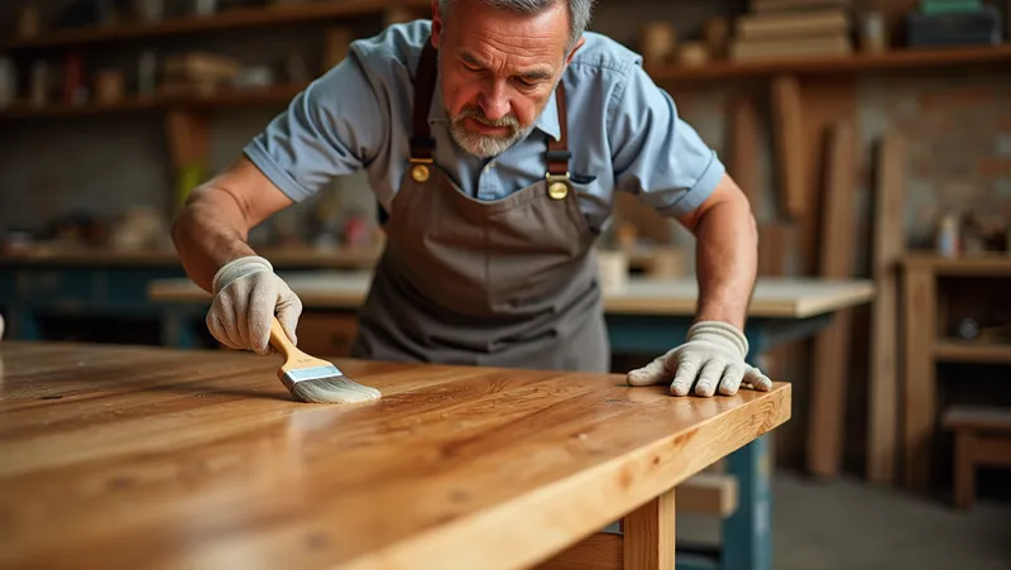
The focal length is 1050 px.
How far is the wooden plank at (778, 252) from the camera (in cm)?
480.1
